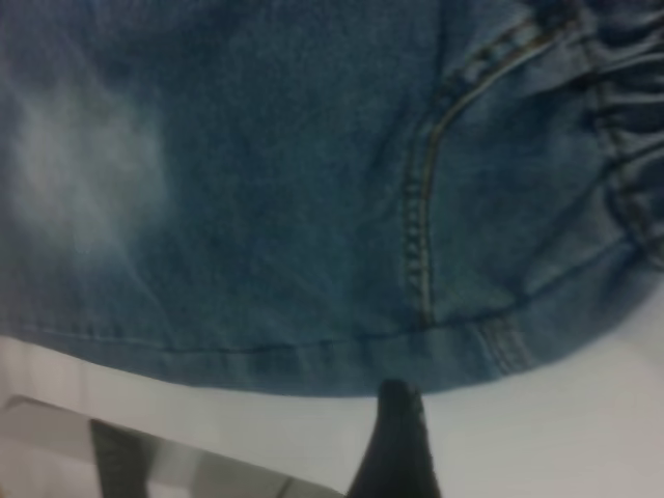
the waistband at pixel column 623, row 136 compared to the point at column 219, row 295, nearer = The waistband at pixel column 623, row 136.
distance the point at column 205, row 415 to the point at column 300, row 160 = 175 mm.
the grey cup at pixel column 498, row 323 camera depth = Grey cup not found.
